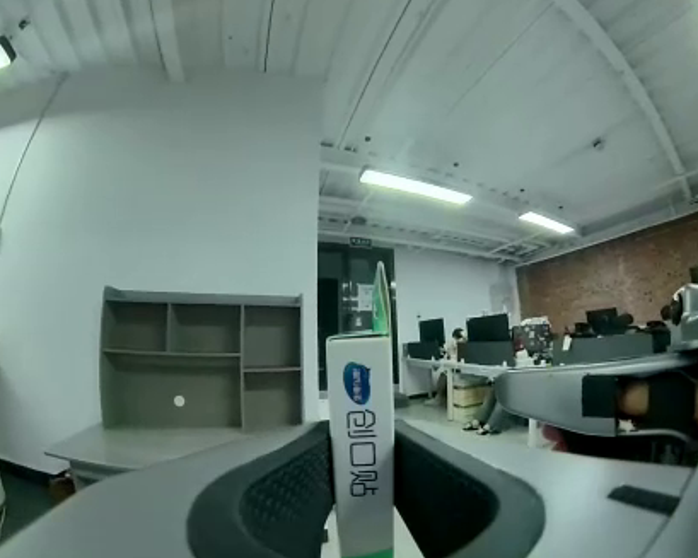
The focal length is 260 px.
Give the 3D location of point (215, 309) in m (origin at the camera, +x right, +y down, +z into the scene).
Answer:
(-0.600, 0.132, 1.083)

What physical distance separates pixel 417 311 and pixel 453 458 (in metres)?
4.506

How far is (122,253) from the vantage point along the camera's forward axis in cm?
98.2

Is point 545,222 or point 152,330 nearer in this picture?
point 152,330

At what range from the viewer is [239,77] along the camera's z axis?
137.8cm

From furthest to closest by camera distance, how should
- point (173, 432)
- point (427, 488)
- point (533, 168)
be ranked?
point (533, 168) → point (173, 432) → point (427, 488)

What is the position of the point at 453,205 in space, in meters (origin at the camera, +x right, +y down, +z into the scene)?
(1.462, -1.053, 3.451)

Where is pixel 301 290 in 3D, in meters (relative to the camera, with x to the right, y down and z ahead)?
(-0.232, 0.057, 1.238)

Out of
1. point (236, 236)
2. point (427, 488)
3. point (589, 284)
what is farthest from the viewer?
point (589, 284)

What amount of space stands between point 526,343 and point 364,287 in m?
2.632

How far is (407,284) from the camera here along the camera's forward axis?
175.05 inches

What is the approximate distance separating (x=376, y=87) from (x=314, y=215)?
1176 millimetres

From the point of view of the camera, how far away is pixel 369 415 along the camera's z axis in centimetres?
9.1

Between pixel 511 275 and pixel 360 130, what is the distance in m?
4.802

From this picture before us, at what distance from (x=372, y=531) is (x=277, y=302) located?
1.054 m

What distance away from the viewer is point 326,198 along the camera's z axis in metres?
2.944

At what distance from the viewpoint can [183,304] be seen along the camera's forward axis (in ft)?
3.255

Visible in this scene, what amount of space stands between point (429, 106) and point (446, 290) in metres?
3.448

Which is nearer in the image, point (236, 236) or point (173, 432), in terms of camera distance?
point (173, 432)

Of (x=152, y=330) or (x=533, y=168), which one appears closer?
(x=152, y=330)

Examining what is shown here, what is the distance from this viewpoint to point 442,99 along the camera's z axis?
1.727m

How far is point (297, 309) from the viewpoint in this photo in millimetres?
1196

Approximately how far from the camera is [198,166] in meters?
1.186
